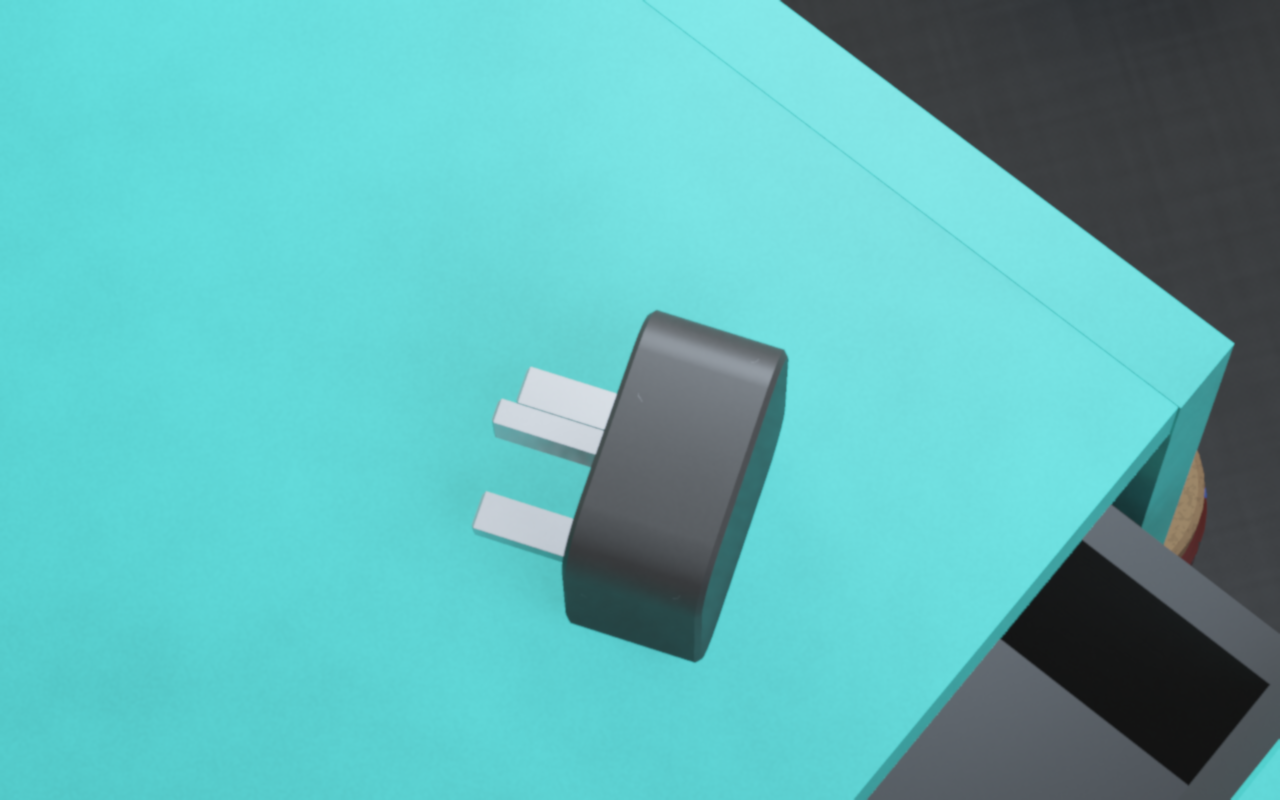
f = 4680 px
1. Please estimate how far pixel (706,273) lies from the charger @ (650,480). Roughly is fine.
Roughly 67 mm
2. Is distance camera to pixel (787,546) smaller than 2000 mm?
Yes
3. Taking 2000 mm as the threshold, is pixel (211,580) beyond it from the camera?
No
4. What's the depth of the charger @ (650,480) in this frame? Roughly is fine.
Roughly 714 mm
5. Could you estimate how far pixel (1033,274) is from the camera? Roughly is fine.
Roughly 771 mm
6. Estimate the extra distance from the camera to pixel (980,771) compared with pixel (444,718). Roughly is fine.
Roughly 127 mm
